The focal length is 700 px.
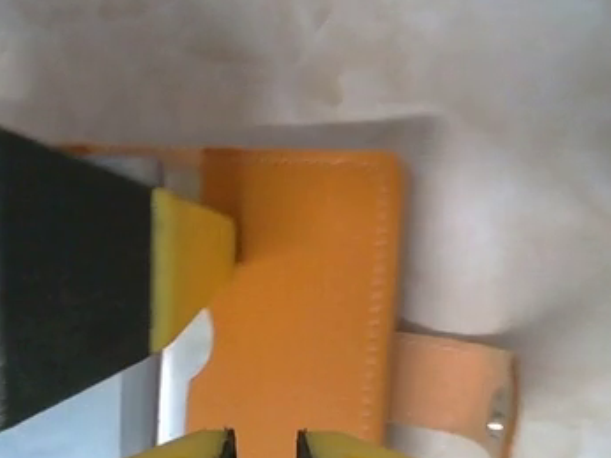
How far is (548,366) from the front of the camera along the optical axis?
0.511 ft

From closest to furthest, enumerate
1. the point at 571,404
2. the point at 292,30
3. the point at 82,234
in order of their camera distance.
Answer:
the point at 82,234
the point at 571,404
the point at 292,30

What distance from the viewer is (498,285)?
0.524 ft

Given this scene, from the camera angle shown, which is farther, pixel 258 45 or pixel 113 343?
pixel 258 45

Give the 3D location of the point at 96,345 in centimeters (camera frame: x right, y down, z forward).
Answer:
(-4.2, 2.3, 13.9)

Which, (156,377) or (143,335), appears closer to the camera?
(143,335)

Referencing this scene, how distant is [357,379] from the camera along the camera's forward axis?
0.548ft

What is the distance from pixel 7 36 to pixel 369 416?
0.171m

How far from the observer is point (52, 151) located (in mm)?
128

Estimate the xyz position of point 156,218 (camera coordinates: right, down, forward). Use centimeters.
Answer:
(-3.1, -0.2, 14.2)

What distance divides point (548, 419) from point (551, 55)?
79 mm

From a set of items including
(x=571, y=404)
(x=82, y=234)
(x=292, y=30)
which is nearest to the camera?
(x=82, y=234)

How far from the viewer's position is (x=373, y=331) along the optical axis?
165 millimetres

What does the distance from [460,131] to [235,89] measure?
0.205 ft

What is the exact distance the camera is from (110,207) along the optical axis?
136 mm

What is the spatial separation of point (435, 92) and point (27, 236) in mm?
96

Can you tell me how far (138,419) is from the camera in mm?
191

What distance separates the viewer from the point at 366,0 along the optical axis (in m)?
0.170

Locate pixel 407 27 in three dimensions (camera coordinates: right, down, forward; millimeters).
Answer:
(24, -48, 166)

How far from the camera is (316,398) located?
172mm

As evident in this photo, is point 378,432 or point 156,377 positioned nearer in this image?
point 378,432

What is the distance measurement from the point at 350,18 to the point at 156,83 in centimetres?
6.2

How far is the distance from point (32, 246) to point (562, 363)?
11.3 cm
